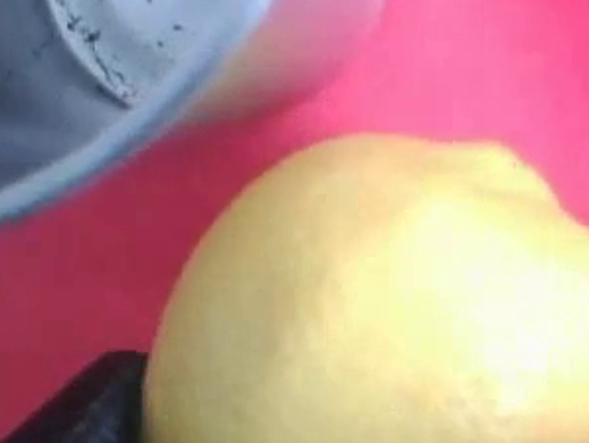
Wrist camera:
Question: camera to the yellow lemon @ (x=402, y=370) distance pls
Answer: 3.5 in

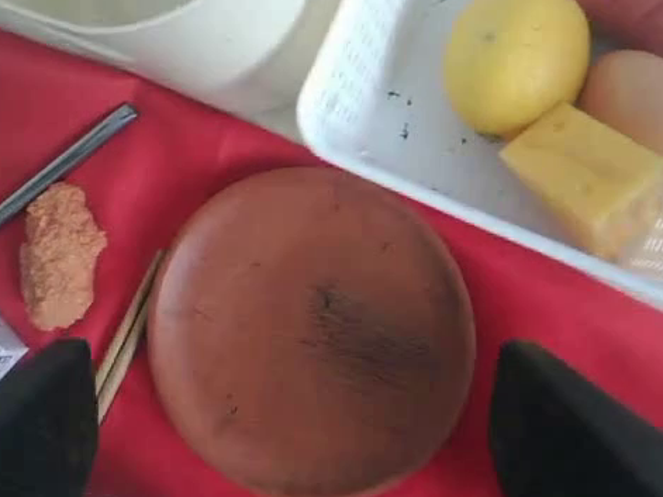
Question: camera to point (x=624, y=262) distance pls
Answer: 10.8 in

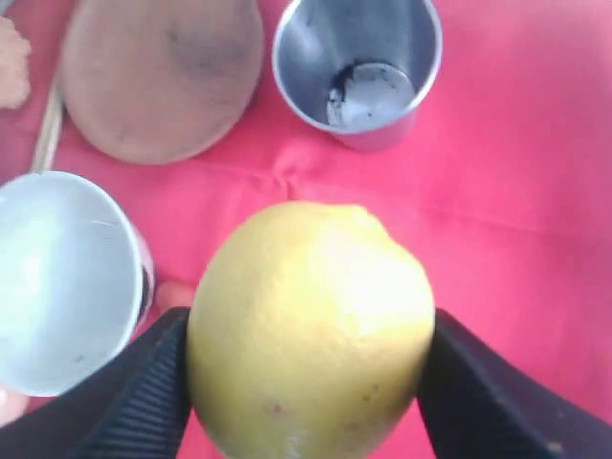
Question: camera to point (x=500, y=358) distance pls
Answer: 3.6 in

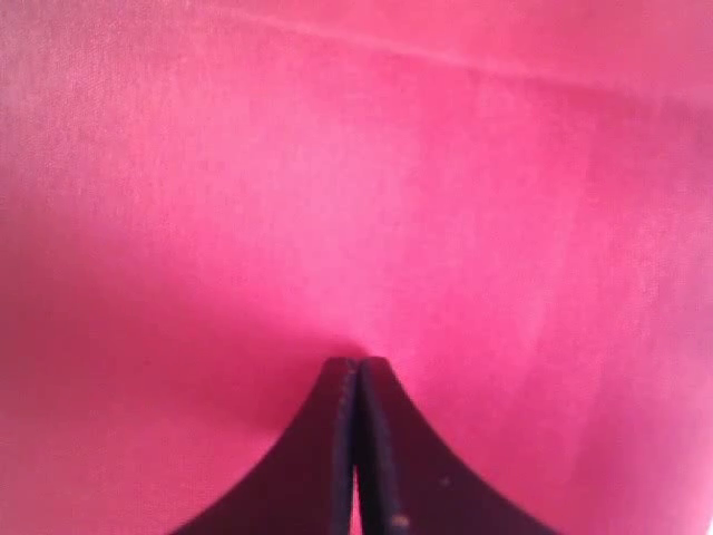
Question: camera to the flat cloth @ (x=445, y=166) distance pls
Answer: 4.3 in

